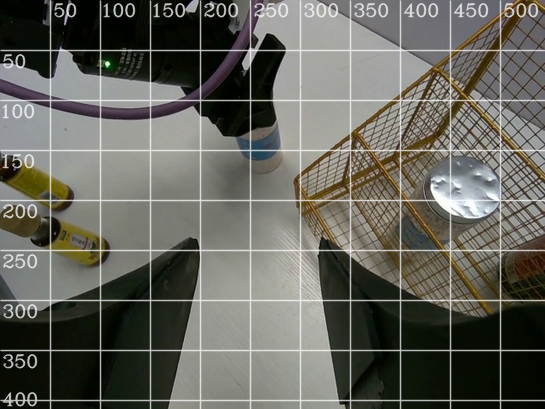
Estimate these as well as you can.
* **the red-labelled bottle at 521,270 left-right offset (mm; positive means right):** +249
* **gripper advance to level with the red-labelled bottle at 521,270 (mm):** 77
